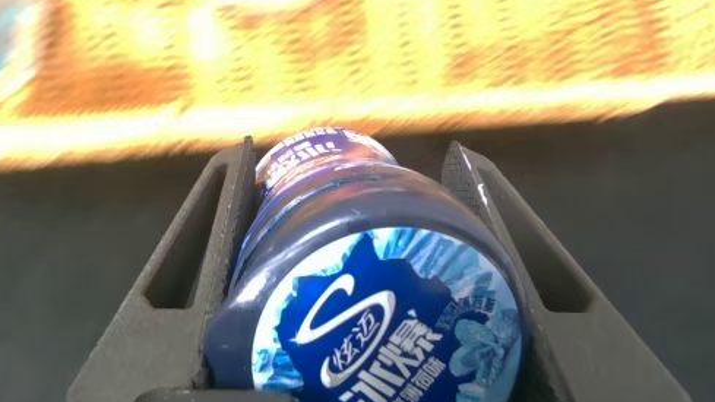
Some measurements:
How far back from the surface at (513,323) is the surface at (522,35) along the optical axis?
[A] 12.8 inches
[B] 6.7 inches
B
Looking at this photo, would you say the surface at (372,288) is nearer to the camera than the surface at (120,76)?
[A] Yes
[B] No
A
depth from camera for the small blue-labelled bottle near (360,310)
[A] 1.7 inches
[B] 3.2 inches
B
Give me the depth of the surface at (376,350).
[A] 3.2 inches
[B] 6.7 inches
A
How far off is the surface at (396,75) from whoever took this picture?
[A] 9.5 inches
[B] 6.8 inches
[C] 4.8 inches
A
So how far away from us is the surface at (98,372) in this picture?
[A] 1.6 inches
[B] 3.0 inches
B
